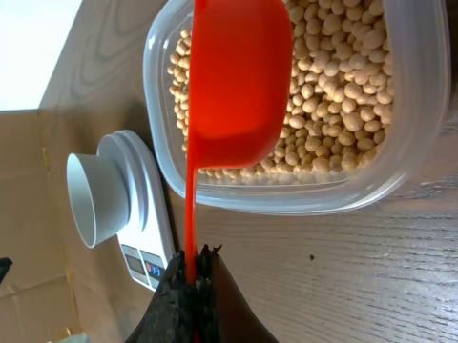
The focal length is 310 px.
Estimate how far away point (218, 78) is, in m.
0.09
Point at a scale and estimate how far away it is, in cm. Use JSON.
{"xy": [144, 236], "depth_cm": 39.5}
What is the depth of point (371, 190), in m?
0.10
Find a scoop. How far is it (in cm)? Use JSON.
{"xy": [241, 28], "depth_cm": 8.9}
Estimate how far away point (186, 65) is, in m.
0.20
